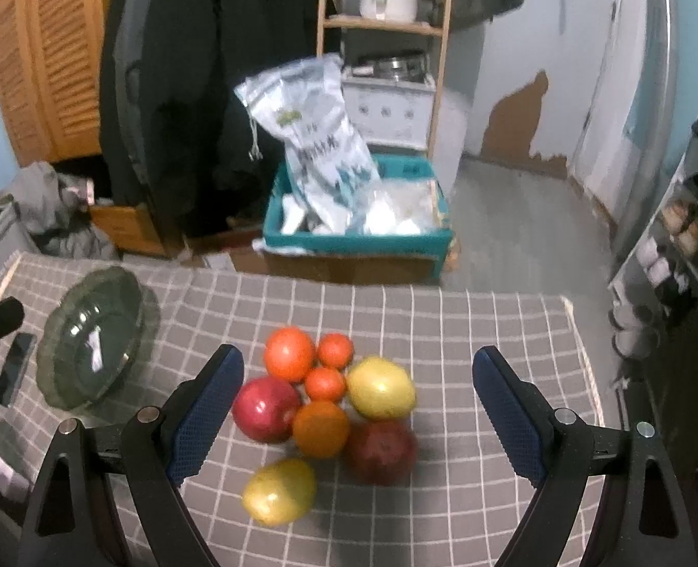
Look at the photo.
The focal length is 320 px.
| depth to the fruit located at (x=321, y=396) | 32.8 cm |
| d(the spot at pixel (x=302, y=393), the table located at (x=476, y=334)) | 24.0 cm |
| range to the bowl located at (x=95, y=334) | 38.4 cm |
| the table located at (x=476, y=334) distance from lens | 40.5 cm |
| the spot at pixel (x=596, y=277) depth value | 98.7 cm |
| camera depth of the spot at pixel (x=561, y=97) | 114.8 cm |
